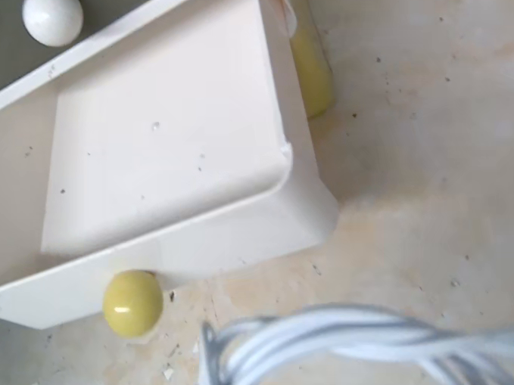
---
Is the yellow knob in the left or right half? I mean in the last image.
Left.
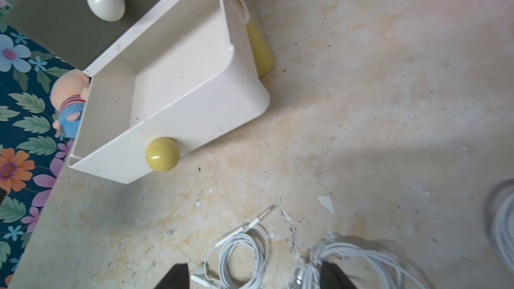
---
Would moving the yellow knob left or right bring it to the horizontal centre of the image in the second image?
Right.
